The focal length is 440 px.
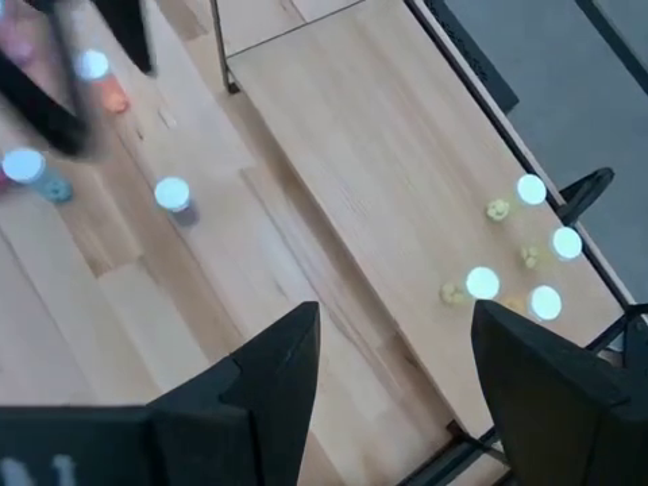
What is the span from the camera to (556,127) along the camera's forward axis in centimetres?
149.5

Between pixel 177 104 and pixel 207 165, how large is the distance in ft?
0.230

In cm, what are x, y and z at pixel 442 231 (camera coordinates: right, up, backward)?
(10.8, 1.1, -39.4)

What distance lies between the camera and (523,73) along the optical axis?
1.534m

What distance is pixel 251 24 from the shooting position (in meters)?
0.474

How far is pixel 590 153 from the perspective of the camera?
148.8cm

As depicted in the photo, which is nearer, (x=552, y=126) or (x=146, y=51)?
(x=146, y=51)

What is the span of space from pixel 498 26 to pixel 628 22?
59.0 centimetres

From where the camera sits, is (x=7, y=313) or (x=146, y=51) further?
(x=7, y=313)

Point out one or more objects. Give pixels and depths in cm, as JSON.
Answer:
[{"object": "shelf", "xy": [365, 110], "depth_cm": 41.5}]

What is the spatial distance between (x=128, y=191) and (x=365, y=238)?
0.222m

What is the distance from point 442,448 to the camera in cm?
39.1

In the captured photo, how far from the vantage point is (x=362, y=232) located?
386mm

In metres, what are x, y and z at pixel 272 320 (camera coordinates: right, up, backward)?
(-0.046, -0.071, -0.403)

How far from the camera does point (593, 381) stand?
6.2cm

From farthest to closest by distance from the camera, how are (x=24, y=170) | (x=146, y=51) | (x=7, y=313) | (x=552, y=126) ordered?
(x=552, y=126), (x=7, y=313), (x=24, y=170), (x=146, y=51)

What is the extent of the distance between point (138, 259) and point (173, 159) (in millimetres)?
100

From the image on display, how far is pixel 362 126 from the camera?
41.1 centimetres
